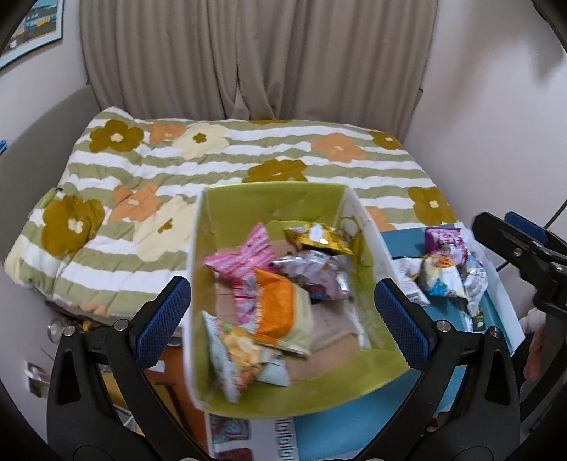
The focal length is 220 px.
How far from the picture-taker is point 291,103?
127.7 cm

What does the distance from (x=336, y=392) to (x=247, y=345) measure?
123 mm

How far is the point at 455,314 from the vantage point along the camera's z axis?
0.333 metres

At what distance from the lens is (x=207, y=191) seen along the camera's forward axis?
0.336 m

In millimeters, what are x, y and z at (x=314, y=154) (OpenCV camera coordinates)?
(152, -315, 1038)

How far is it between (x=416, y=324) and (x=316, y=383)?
0.250 metres

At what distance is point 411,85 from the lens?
114.2 cm

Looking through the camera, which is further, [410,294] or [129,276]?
[129,276]

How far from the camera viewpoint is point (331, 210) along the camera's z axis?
0.413 m

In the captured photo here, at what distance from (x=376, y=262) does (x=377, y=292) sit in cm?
21.7

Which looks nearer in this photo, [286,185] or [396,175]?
[286,185]

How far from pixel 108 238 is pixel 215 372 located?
25.83 inches

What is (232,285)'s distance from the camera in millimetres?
335

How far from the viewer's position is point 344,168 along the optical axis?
99.6 cm

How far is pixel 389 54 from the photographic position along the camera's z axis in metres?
1.022

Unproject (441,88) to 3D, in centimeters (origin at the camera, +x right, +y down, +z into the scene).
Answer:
(102.0, -84.3, 93.7)

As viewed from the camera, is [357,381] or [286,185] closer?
[357,381]

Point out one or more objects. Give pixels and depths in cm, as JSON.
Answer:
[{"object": "green-lined cardboard box", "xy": [354, 390], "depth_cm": 18.1}]
